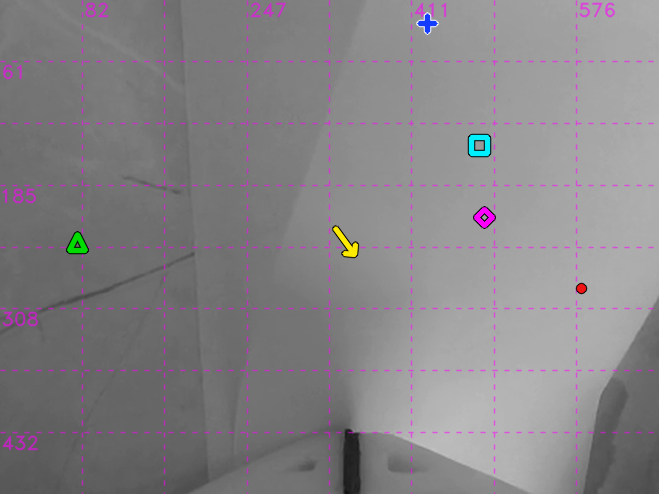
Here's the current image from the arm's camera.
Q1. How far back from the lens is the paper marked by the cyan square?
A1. That's 9.7 centimeters.

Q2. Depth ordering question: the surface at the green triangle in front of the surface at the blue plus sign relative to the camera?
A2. Yes.

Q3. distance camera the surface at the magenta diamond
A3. Maybe 10.2 centimeters.

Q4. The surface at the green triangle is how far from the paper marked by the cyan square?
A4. That's roughly 6.3 centimeters.

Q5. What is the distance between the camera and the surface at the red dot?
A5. Depth: 12.8 centimeters.

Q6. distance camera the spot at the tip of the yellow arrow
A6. 8.5 centimeters or so.

